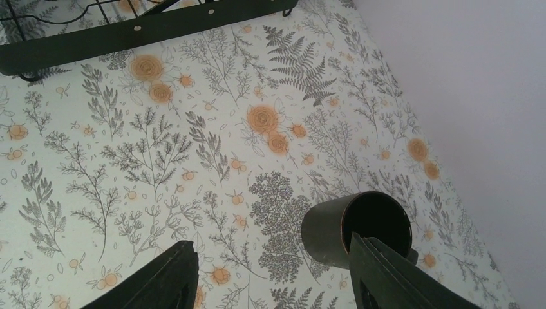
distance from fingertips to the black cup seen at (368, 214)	25.9 cm
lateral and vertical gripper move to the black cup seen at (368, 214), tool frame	10.5 cm right; 13.0 cm down
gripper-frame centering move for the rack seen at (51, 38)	24.8 cm left; 6.1 cm up
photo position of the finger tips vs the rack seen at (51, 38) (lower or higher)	lower
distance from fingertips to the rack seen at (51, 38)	35.2 cm
